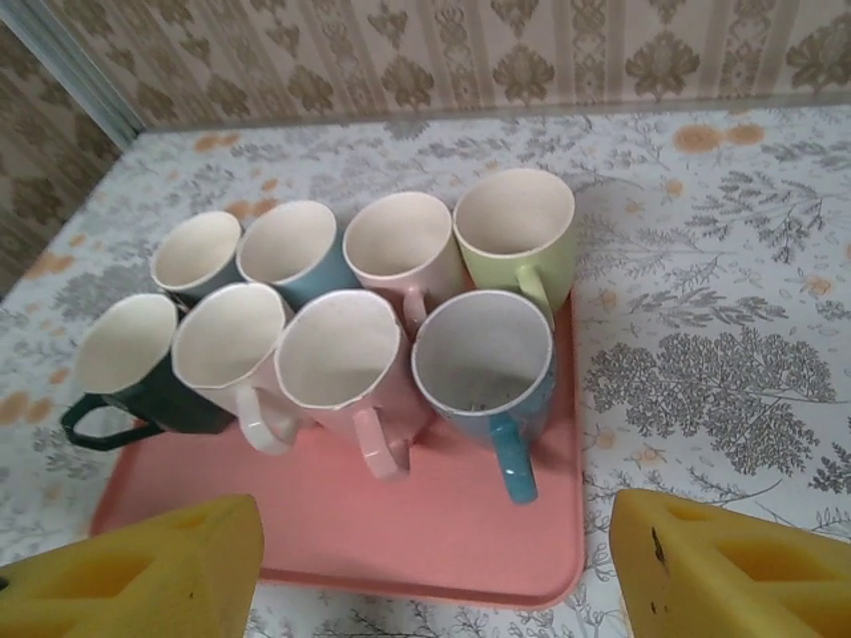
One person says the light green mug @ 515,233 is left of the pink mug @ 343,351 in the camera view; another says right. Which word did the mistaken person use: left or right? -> Left.
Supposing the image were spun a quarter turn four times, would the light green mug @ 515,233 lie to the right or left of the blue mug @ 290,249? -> Right.
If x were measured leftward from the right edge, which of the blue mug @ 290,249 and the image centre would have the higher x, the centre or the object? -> The object.
